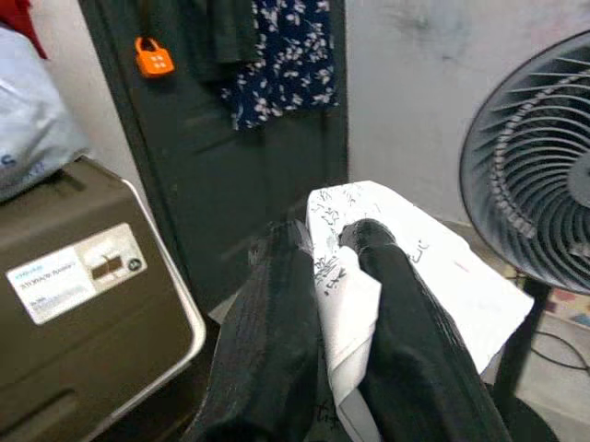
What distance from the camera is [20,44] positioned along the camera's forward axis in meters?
0.44

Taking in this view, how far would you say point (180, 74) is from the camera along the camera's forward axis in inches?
34.28

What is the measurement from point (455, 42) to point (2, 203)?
112.9cm

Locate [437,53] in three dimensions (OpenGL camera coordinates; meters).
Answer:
(0.424, 0.488, -1.108)

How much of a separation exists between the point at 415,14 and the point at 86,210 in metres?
1.11

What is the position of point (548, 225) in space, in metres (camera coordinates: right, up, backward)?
(0.272, -0.008, -0.400)

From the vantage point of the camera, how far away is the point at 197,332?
1.385 feet

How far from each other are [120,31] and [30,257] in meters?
0.62

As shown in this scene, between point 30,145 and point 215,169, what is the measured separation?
0.63 m

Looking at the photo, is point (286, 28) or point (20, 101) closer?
point (20, 101)

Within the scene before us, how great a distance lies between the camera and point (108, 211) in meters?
0.35

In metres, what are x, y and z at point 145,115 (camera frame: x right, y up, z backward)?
(-0.339, 0.230, -0.842)

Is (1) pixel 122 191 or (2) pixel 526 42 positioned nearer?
(1) pixel 122 191

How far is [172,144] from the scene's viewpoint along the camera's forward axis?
2.981 feet

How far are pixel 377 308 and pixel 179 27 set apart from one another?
0.93 metres

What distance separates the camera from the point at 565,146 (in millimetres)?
364

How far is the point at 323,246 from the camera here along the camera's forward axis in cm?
9.4

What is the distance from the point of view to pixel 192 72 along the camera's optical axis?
2.924ft

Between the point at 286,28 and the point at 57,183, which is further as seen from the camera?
the point at 286,28

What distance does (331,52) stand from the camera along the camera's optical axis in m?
1.08

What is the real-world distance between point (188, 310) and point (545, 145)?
1.351 ft

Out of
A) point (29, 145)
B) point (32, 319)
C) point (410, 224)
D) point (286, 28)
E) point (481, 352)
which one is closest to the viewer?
point (481, 352)

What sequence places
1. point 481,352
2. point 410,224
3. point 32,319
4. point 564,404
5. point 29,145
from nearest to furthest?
point 481,352, point 410,224, point 32,319, point 29,145, point 564,404
